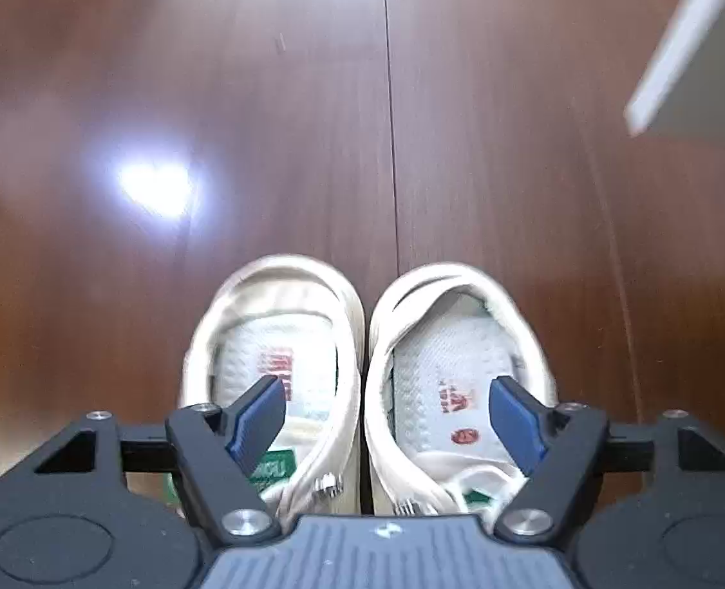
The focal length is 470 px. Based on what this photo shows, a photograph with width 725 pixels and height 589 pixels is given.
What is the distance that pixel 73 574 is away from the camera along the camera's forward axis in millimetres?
44

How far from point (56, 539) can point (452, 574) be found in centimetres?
5.2

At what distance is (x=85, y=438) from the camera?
0.267 ft

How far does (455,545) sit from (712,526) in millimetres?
36

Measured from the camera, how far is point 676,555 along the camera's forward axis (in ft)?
0.147

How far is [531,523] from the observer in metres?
0.057

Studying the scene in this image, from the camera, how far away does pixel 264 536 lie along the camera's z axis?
0.058 metres

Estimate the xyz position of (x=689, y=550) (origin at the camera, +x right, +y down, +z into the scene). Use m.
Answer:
(0.041, 0.033, 0.045)

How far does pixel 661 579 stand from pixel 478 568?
0.023 metres

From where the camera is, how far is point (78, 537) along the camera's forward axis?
50 millimetres

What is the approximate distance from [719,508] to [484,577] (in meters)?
0.037

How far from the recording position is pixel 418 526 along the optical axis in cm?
5.9

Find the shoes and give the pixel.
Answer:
(348, 391)

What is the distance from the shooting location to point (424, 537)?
0.188 ft

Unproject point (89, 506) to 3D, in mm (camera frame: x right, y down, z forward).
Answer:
(-40, 31, 58)
